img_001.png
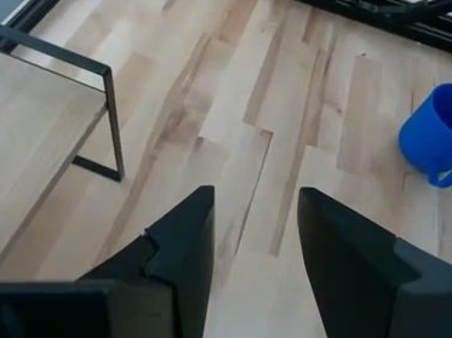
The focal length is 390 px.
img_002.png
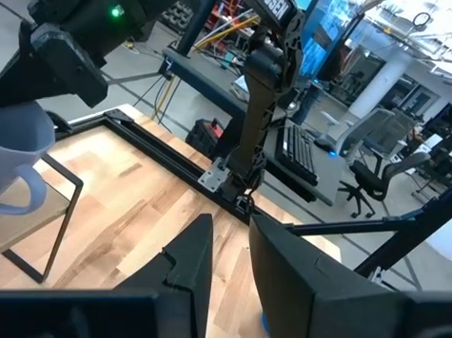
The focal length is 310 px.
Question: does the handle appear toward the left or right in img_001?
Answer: right

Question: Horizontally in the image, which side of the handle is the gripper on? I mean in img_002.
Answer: right

